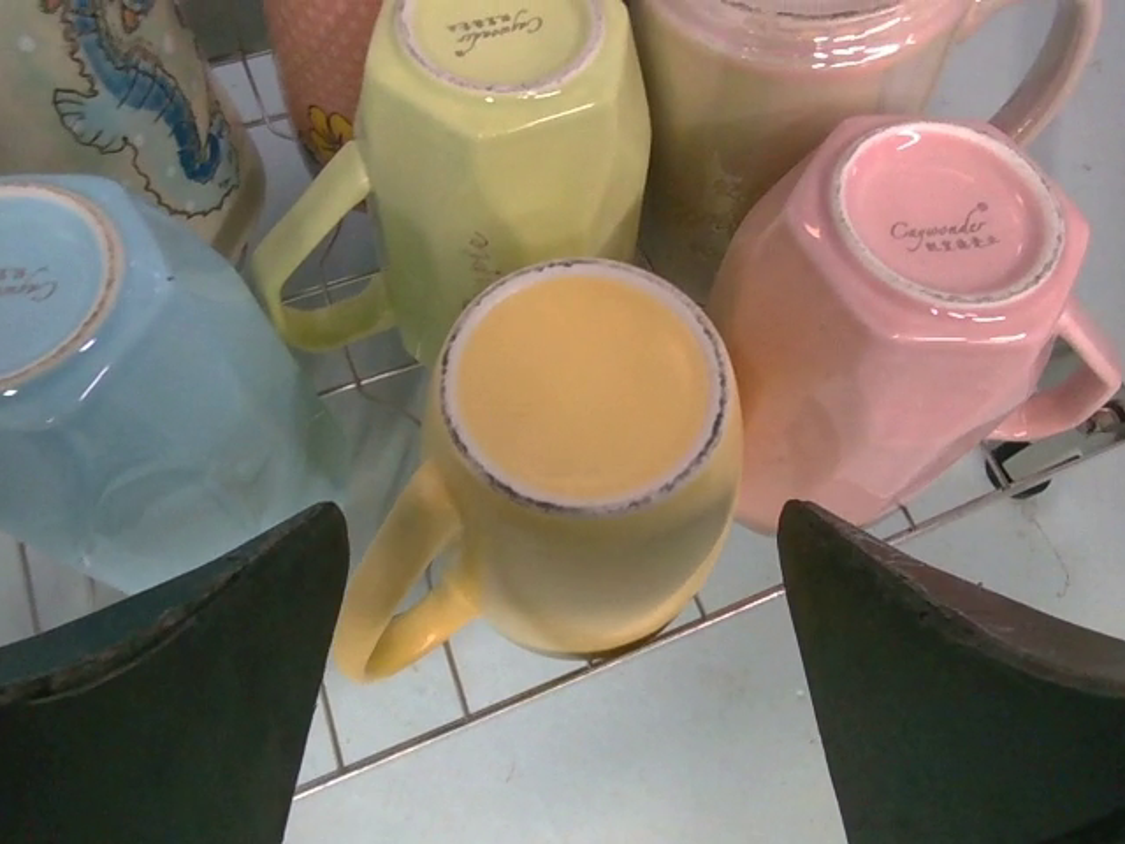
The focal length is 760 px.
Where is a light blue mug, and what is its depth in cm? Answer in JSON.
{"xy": [79, 385], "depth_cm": 13.4}
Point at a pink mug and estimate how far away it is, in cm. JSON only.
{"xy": [892, 308], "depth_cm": 14.5}
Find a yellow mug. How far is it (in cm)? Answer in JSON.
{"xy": [577, 475], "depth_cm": 13.7}
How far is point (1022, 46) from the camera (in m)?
0.397
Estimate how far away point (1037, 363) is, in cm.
15.2
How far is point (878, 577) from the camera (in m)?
0.101
